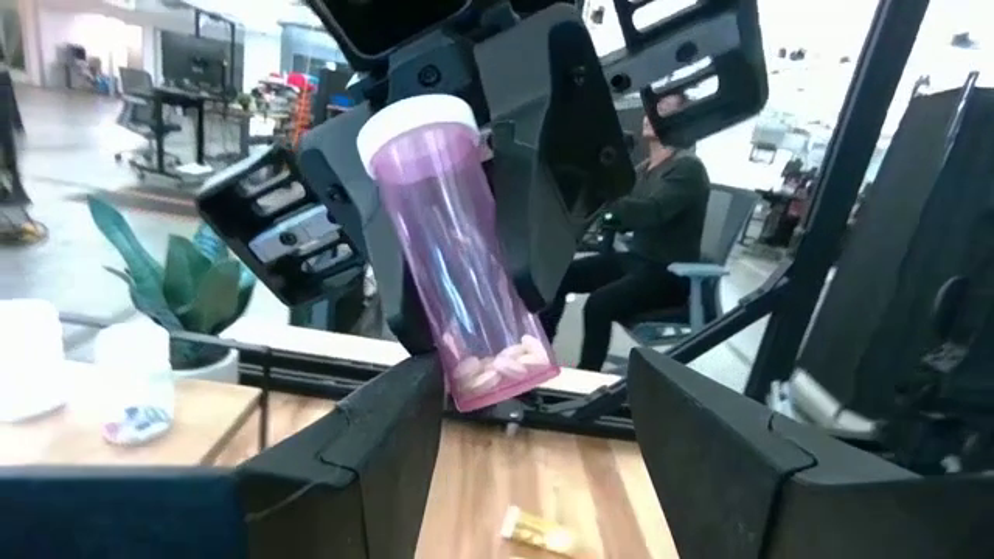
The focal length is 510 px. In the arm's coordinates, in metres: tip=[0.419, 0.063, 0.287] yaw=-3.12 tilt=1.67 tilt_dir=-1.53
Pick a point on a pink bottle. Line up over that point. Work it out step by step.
Pink bottle: at (420, 137)
Where the gripper would land: (546, 371)
Offset right in the picture ≈ -0.033 m
Offset up in the picture ≈ 0.007 m
Picture right, in the arm's axes = (cos(yaw), sin(yaw)) = (cos(-3.12), sin(-3.12)) = (-1.000, -0.022)
Picture up, in the arm's axes = (-sin(yaw), cos(yaw)) = (0.022, -1.000)
Move = offset right × picture right + offset up × picture up = -0.033 × (-1.000, -0.022) + 0.007 × (0.022, -1.000) = (0.033, -0.006) m
Goal = tip + move = (0.419, 0.063) + (0.033, -0.006) = (0.452, 0.057) m
Distance to move = √(0.033² + (-0.006)²) = 0.034 m
Already lined up (within 0.02 m)? 0.034 ≥ 0.02, so no
